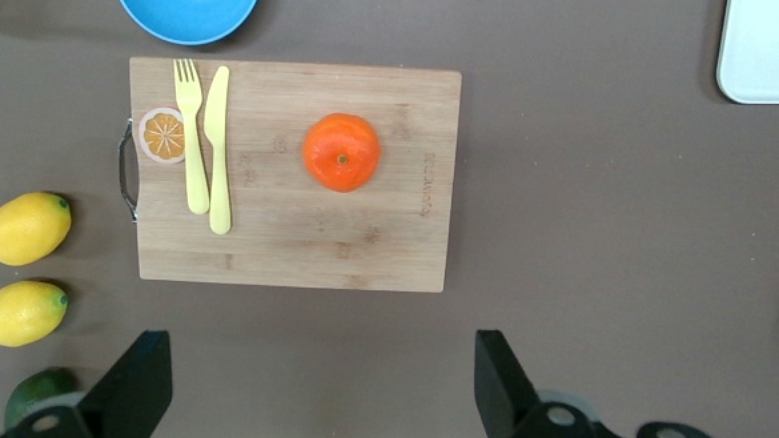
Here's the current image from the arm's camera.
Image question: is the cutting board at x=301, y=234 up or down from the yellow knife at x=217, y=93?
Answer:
down
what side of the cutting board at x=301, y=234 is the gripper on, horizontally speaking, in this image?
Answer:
right
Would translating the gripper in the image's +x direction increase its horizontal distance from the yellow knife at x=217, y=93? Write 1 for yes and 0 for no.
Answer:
1
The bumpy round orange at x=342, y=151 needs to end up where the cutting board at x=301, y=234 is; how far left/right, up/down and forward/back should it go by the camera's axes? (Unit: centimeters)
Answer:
left: 4.6 cm, then down: 9.0 cm, then forward: 7.9 cm
